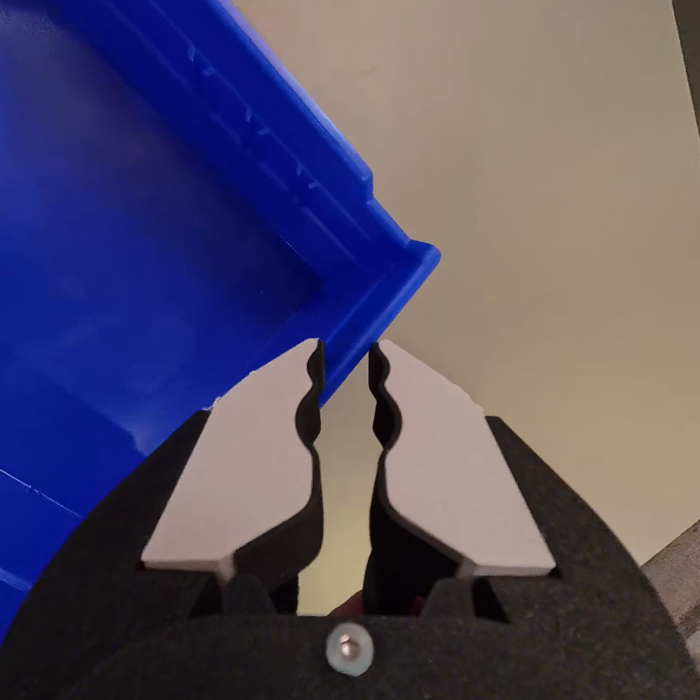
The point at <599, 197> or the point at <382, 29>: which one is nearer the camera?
The point at <382, 29>.
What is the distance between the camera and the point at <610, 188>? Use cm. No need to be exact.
27 centimetres.
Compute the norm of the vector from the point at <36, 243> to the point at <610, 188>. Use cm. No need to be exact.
34 centimetres.
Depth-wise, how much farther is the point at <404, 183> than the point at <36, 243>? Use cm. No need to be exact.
5 centimetres.
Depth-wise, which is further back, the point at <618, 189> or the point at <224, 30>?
The point at <618, 189>.
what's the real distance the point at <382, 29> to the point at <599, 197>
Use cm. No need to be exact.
17 centimetres.
